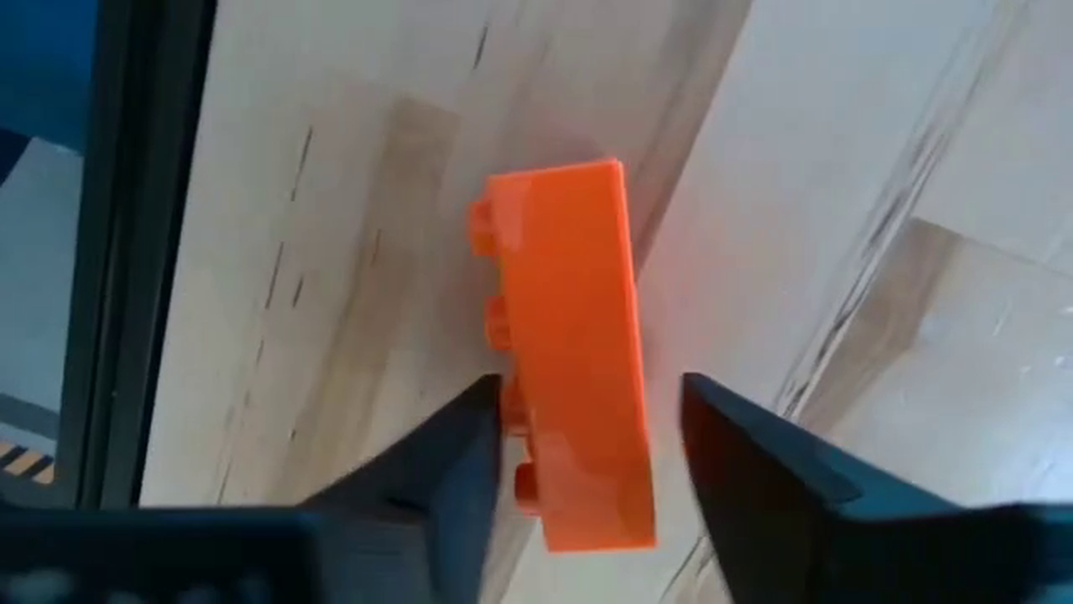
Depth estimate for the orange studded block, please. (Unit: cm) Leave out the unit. 7.9
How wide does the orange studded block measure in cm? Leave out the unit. 1.9
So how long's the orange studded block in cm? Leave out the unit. 6.2
